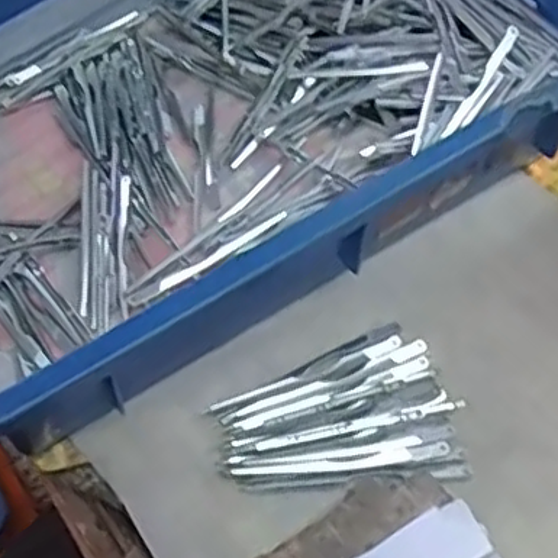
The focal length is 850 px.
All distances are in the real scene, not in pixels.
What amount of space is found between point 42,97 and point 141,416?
23.0 centimetres

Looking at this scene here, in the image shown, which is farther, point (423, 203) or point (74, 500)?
point (423, 203)

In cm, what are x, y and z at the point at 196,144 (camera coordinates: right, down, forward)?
(-5.1, -8.2, 51.9)

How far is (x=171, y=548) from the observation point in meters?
0.38

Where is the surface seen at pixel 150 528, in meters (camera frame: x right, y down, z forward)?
(-0.059, 0.115, 0.388)

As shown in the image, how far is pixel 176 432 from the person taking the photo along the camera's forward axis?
16.42 inches

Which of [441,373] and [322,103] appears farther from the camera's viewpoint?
[322,103]

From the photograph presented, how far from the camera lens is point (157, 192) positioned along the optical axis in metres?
0.49

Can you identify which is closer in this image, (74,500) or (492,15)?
(74,500)

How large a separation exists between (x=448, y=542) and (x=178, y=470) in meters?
0.13

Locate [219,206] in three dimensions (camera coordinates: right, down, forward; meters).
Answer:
(-0.035, -0.042, 0.494)

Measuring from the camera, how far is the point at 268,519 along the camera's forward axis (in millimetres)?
401

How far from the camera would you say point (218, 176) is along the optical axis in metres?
0.51

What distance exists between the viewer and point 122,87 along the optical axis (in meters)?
0.54

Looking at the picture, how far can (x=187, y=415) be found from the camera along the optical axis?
1.386ft

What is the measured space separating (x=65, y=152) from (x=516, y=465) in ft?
1.01

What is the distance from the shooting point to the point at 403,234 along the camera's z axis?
1.606 feet

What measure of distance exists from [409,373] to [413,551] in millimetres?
103

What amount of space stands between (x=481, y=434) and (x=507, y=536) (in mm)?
49

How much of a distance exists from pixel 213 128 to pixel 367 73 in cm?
9.9

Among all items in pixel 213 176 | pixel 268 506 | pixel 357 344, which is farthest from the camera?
pixel 213 176

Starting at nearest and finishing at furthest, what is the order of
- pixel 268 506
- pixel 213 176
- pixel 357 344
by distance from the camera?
1. pixel 268 506
2. pixel 357 344
3. pixel 213 176

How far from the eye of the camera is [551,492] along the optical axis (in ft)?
1.33
